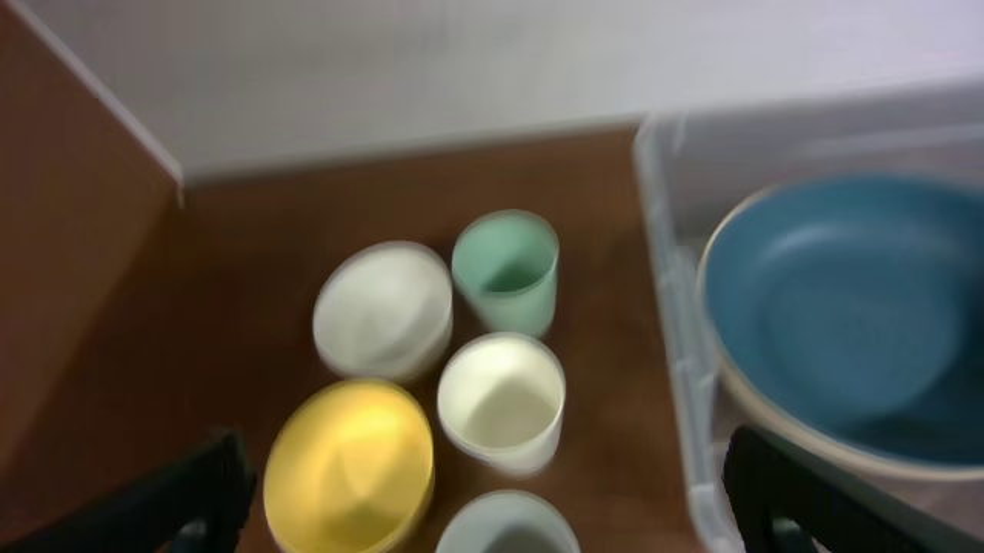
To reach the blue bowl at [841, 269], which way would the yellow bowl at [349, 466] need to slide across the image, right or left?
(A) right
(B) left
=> (A) right
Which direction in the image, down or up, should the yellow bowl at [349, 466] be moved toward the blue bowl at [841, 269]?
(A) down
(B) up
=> (B) up
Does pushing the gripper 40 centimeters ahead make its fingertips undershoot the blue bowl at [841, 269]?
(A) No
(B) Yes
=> (A) No
